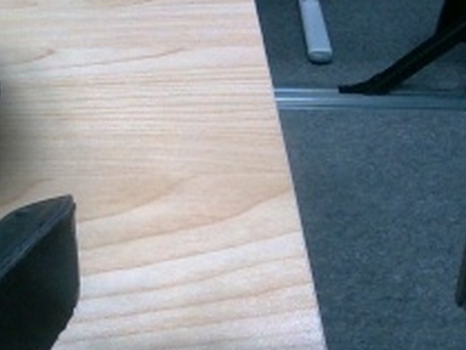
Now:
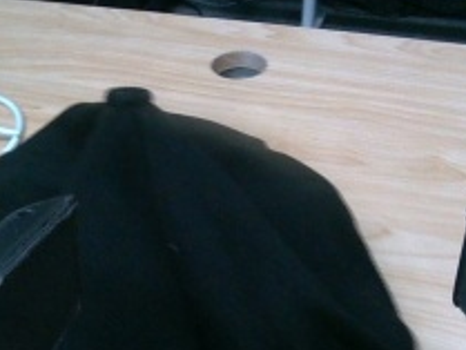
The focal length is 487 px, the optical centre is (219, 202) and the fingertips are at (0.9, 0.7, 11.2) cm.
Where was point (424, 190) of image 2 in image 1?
[102, 15]
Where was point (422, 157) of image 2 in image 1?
out of view
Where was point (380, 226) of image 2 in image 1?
[45, 49]
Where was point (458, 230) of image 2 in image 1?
[131, 39]
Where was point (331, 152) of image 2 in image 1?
out of view
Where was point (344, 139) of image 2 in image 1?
out of view
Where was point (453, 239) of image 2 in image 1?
[125, 46]
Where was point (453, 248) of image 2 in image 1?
[123, 54]
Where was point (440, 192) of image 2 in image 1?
[118, 14]
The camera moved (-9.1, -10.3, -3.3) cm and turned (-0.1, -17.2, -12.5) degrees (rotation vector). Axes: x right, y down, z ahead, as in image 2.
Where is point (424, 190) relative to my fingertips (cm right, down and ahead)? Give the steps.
Match in image 1: (102, 15)
Lens distortion: small
With the camera's turn undone = (102, 15) rotated by (0.1, 17.2, 12.5) degrees = (292, 12)
Parallax in y = 12 − 190 = -178 px
Pixels from centre = 12 − 202 = -190 px
Depth = (focal length × move down − pixels from centre × move ahead) / parallax = (487 × (-10.3) − (-190) × (-3.3)) / (-178) = (-5016.1 − 627) / (-178) = -5643.1 / (-178) = 31.7 cm
Right of the camera = (x − centre x) × depth / focal length = (424 − 219) × 31.7 / 487 = 13.3 cm
Down from the camera = (y − centre y) × depth / focal length = (190 − 202) × 31.7 / 487 = -0.8 cm
Offset = (right, down, depth) − fingertips = (13.3, -0.8, 31.7) − (0.9, 0.7, 11.2) = (12.4, -1.5, 20.5) cm
Between the fingers? no
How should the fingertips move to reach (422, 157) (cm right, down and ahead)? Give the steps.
Match in image 1: out of view, so can't triangulate
Depth by eye ≈ 33.6 cm
Right of the camera = (x − centre x) × depth / focal length = (422 − 219) × 33.6 / 487 = 14.0 cm
Down from the camera = (y − centre y) × depth / focal length = (157 − 202) × 33.6 / 487 = -3.1 cm
Offset = (right, down, depth) − fingertips = (14.0, -3.1, 33.6) − (0.9, 0.7, 11.2) = (13.1, -3.8, 22.4) cm
Between the fingers? no
